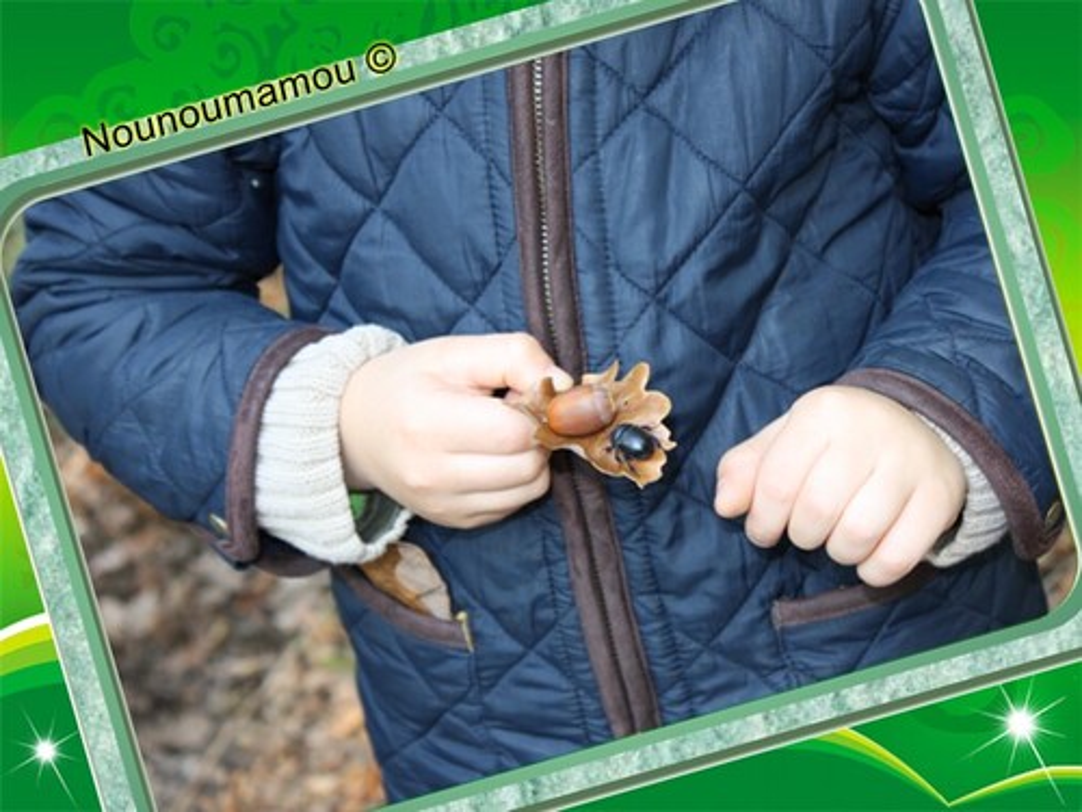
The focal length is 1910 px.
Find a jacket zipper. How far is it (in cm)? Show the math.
Position in the image: (568, 354)
Opposite edges: (522, 68), (626, 730)
Apparent span = sqrt((626 - 522)^2 + (730 - 68)^2) = 670 px
Real span ≈ 21.7 cm
Depth = focal length * real span / apparent span = 1910 * 21.7 / 670 = 61.9 cm
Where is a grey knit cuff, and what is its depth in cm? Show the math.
Position in the image: (319, 455)
Opposite edges: (319, 341), (321, 559)
Apparent span = sqrt((321 - 319)^2 + (559 - 341)^2) = 218 px
Real span ≈ 7.2 cm
Depth = focal length * real span / apparent span = 1910 * 7.2 / 218 = 63.1 cm
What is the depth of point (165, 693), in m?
0.74
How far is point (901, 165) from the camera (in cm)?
64.8
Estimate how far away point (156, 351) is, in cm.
65.2
